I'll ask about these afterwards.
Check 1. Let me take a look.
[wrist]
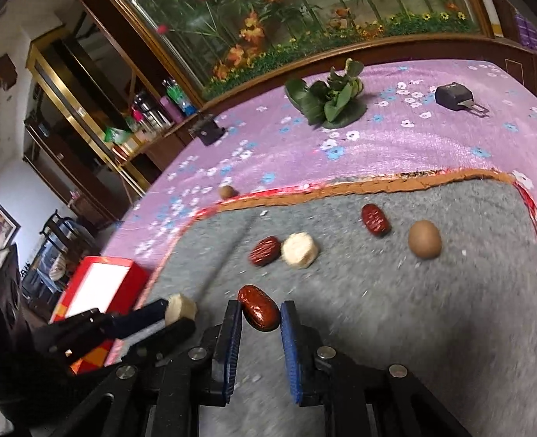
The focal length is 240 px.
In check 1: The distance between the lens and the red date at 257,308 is 11.3 centimetres.
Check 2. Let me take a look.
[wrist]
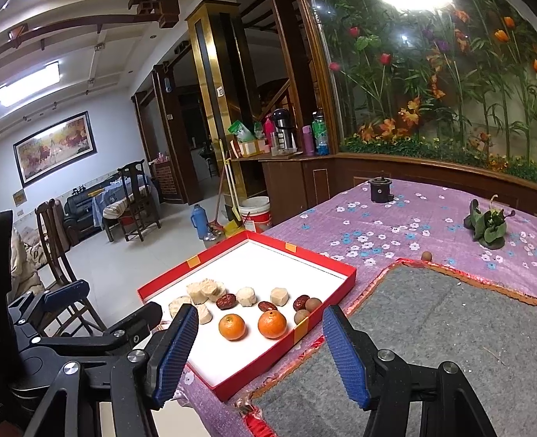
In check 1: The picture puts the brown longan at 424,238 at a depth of 12.7 centimetres.
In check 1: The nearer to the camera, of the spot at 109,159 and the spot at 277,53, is the spot at 277,53.
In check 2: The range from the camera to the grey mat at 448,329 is 21.9 centimetres.
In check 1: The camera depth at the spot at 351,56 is 93.8 centimetres.
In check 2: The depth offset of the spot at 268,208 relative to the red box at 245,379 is 194.8 centimetres.
